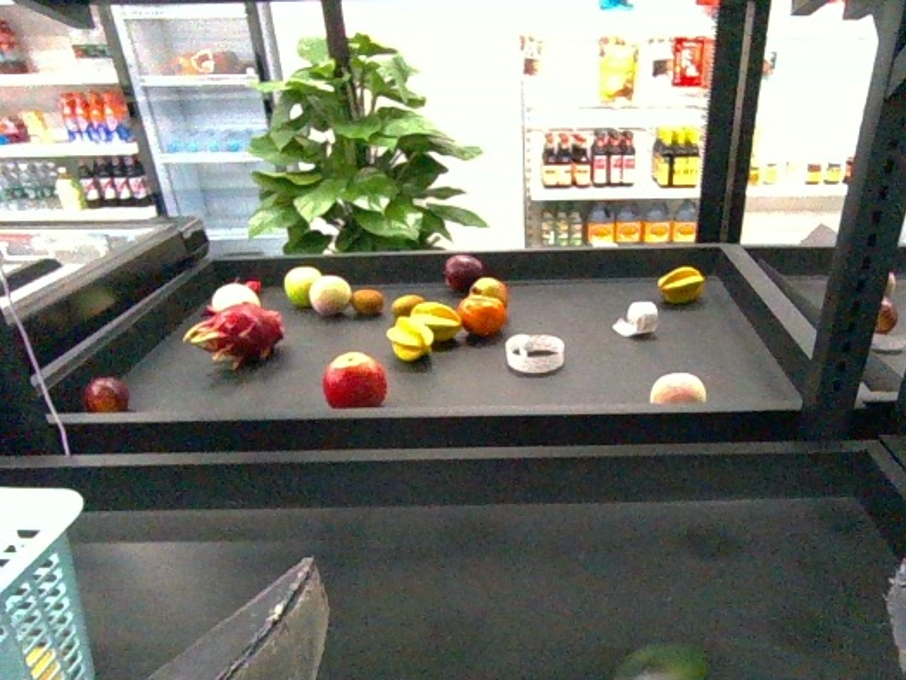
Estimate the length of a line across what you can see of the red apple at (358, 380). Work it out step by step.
True size ≈ 9.1 cm
Opposite edges: (323, 380), (385, 380)
Size in the image = 385 − 323 = 62 px
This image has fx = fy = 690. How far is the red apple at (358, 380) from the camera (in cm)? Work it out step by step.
Depth = focal length × true size / size in the image = 690 × 9.1 / 62 = 101.3 cm
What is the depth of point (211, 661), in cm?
7.7
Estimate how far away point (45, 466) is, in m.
0.821
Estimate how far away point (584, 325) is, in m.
1.311
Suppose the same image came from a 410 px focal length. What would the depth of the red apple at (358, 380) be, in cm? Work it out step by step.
Depth = focal length × true size / size in the image = 410 × 9.1 / 62 = 60.2 cm
